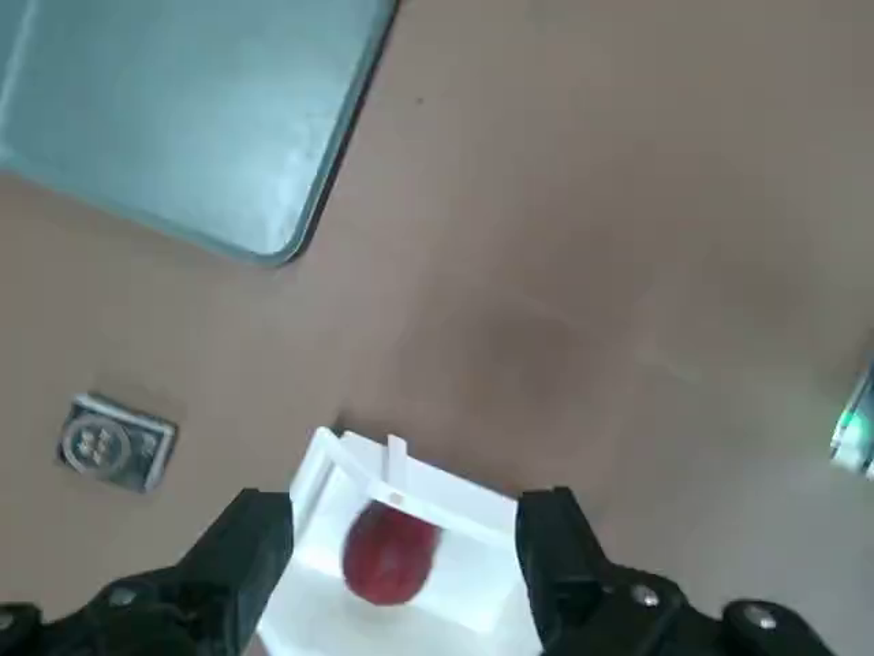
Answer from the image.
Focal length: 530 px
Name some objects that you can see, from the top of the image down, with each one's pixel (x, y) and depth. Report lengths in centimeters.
teal tray: [224, 126]; 40.3 cm
small silver black device: [101, 438]; 40.5 cm
red apple: [388, 552]; 40.1 cm

